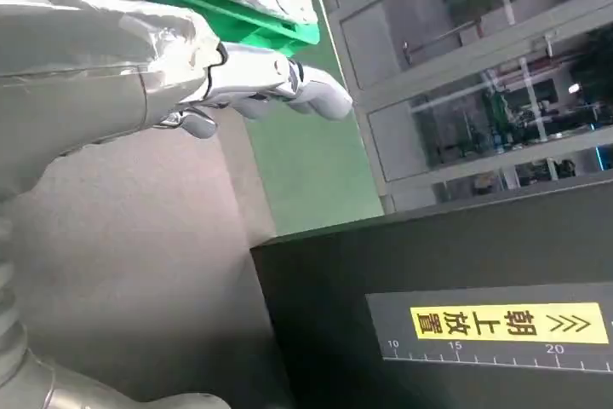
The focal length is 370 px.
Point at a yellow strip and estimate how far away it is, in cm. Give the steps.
Location: (527, 323)
Endpoints: (509, 305), (509, 341)
Size in pixels = 341 − 305 = 36 px
True size ≈ 1.9 cm
Depth = focal length × true size / size in pixels = 370 × 1.9 / 36 = 19.5 cm
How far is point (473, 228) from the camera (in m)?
0.191
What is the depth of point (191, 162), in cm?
25.6
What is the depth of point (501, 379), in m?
0.194
